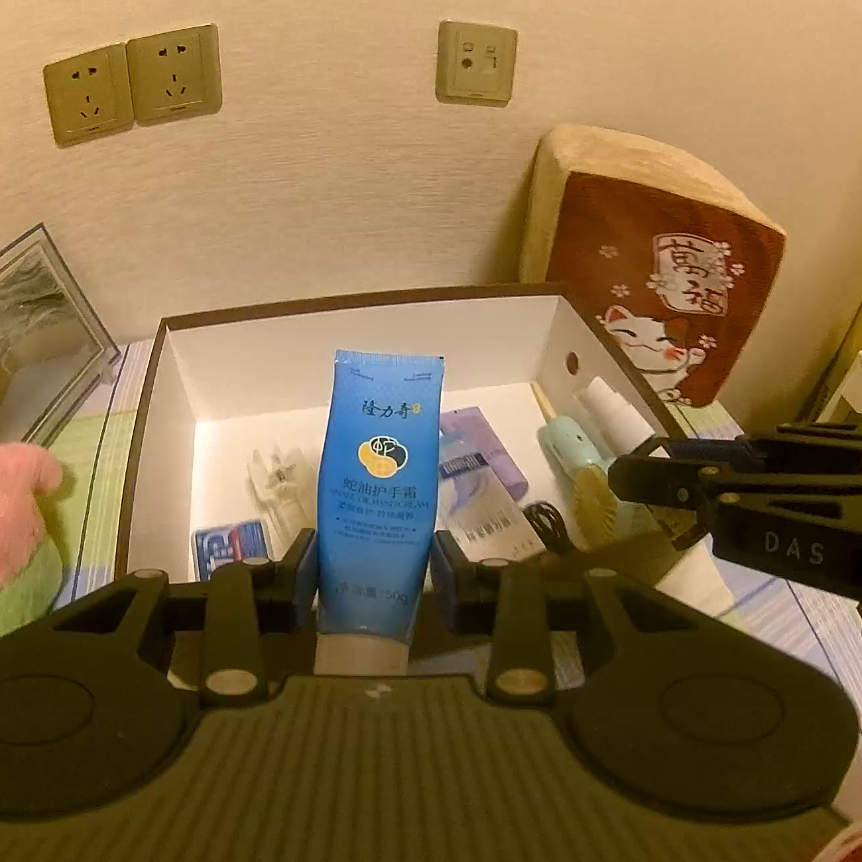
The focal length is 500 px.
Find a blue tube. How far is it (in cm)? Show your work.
Position in the image: (377, 492)
Endpoints: (318, 492), (436, 500)
Apparent size = sqrt((436 - 318)^2 + (500 - 492)^2) = 118 px
Real size: about 3.9 cm
Depth = focal length * real size / apparent size = 500 * 3.9 / 118 = 16.5 cm
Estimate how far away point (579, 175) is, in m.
0.336
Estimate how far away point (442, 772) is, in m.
0.045
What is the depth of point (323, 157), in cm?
44.1
